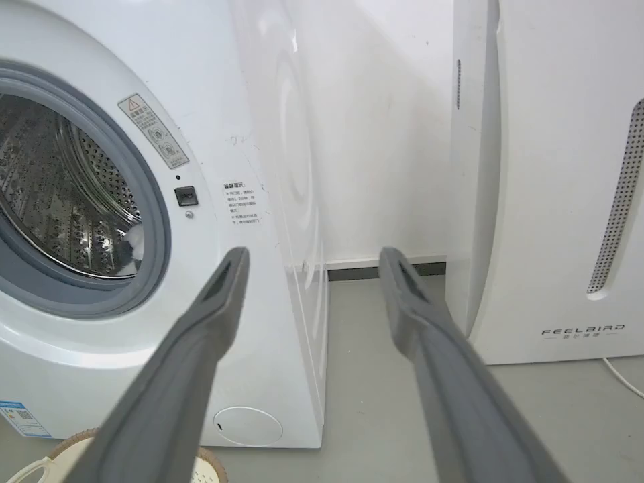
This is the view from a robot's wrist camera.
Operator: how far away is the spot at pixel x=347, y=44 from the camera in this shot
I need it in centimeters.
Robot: Depth: 71.2 cm.
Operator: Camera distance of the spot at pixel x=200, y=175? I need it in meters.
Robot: Roughly 0.350 m.
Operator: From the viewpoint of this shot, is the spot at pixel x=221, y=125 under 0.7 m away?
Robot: yes
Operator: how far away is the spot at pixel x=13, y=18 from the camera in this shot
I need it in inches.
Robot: Approximately 11.1 in.
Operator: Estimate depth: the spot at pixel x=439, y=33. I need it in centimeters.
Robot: I'd say 69.3 cm.
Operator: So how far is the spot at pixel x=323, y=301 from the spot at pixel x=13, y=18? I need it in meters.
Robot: Somewhere around 0.674 m.
